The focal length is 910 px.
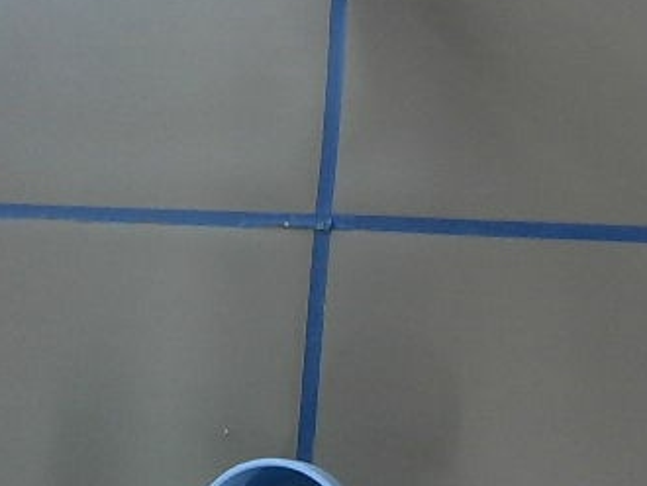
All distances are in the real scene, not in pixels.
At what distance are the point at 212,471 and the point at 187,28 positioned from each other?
274 mm

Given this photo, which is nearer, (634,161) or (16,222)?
(634,161)

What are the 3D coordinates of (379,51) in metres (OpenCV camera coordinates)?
(0.034, -0.118, 0.559)

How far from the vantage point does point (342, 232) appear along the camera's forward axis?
543mm

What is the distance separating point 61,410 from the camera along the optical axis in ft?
1.801

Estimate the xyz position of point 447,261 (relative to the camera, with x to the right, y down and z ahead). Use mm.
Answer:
(73, 11, 531)

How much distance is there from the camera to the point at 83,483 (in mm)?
540

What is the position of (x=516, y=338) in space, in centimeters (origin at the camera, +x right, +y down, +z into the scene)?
(11.0, 5.4, 51.8)

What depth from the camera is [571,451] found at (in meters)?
0.503

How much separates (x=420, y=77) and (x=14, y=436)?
1.069 ft

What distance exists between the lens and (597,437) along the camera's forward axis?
0.503m

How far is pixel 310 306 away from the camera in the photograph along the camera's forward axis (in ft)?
1.766

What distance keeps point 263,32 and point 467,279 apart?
20.0 centimetres

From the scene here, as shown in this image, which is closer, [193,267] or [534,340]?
[534,340]

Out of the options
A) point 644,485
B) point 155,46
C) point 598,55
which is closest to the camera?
point 644,485

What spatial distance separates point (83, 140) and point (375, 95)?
0.186 m

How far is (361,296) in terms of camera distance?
535mm

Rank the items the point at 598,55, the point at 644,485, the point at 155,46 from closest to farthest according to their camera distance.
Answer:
the point at 644,485 → the point at 598,55 → the point at 155,46

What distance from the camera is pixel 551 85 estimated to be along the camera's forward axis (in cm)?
54.1

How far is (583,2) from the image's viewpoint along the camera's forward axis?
1.794ft

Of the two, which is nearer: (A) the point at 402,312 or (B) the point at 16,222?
(A) the point at 402,312

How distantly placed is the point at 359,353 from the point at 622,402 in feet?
0.490

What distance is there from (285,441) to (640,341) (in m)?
0.209
